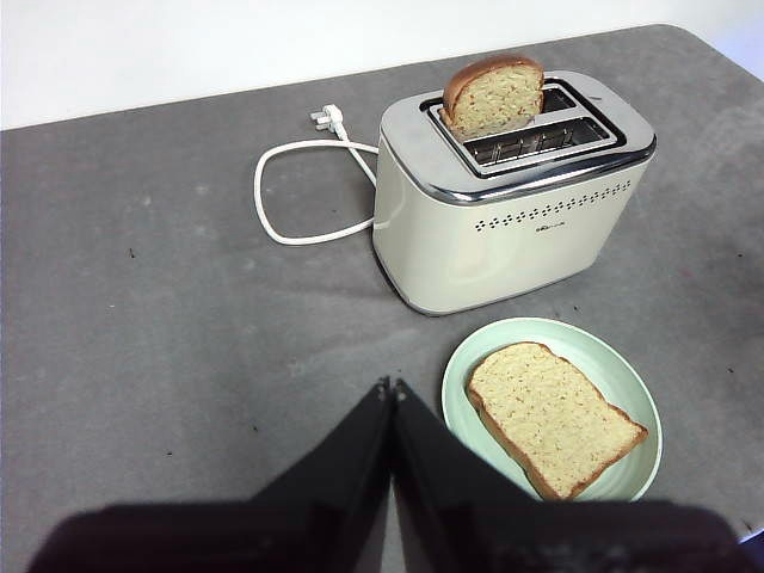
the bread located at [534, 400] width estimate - 134 mm.
